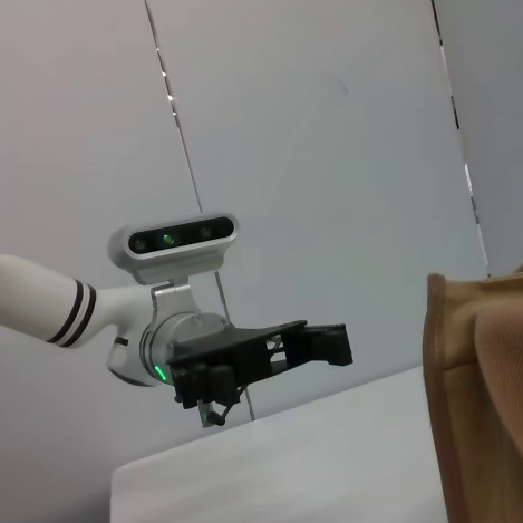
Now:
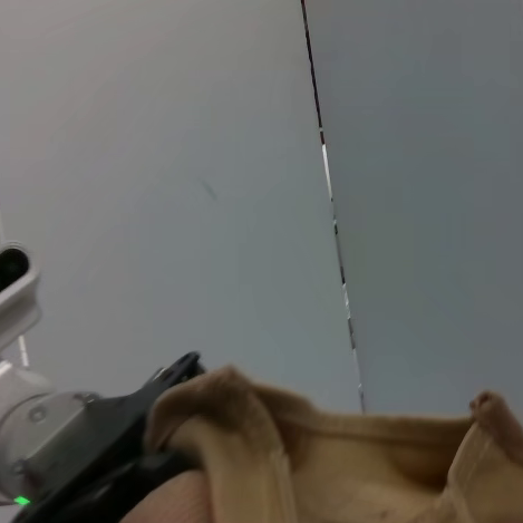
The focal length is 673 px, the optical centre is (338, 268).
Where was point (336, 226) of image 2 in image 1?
[458, 120]
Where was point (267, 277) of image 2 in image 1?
[401, 171]
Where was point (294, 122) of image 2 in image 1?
[412, 28]
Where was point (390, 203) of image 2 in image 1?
[511, 83]
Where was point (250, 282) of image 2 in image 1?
[387, 177]
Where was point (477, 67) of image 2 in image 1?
out of view
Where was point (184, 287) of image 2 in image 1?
[333, 185]
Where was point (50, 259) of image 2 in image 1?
[225, 169]
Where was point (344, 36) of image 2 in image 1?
out of view
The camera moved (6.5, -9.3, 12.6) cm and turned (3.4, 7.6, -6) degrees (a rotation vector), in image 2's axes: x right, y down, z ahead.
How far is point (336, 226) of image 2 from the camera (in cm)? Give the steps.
Match in image 1: (458, 120)
Lens distortion: small
Without the rotation = (458, 120) rotated by (-3.4, -7.6, 6) degrees = (379, 172)
Shift in y = 172 − 226 = -54 px
Pixels from centre = 172 − 268 = -96 px
Depth = (focal length × move down − pixels from centre × move ahead) / shift = (673 × (-9.3) − (-96) × 12.6) / (-54) = (-6258.9 − (-1209.6)) / (-54) = -5049.3 / (-54) = 93.5 cm
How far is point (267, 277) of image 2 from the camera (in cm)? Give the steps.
Match in image 1: (401, 171)
Lens distortion: small
Without the rotation = (401, 171) rotated by (-3.4, -7.6, 6) degrees = (319, 214)
Shift in y = 214 − 277 = -63 px
Pixels from centre = 214 − 268 = -54 px
Depth = (focal length × move down − pixels from centre × move ahead) / shift = (673 × (-9.3) − (-54) × 12.6) / (-63) = (-6258.9 − (-680.4)) / (-63) = -5578.5 / (-63) = 88.5 cm
